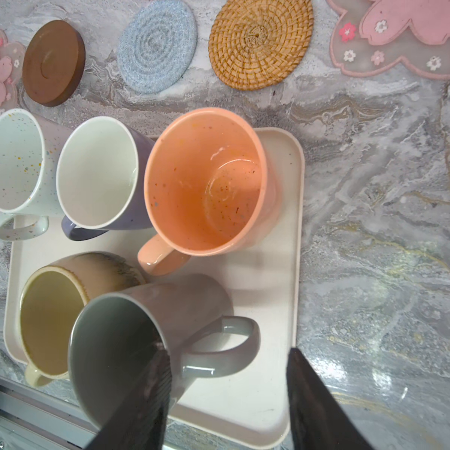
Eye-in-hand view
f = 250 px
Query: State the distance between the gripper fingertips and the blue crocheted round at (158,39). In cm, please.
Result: Approximately 33.0cm
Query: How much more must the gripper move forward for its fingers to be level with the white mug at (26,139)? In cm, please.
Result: Approximately 20.3cm
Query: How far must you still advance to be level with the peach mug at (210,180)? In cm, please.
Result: Approximately 18.0cm
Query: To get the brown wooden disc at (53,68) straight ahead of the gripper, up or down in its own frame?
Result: Up
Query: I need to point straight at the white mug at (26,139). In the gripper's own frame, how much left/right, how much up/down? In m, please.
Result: Left: 0.200m, then up: 0.040m
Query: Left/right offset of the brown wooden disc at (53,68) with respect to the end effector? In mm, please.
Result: Left: 237mm
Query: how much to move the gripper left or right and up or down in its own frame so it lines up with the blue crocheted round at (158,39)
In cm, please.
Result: Left: 7.6cm, then up: 13.0cm
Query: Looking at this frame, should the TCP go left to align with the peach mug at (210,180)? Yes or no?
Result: Yes
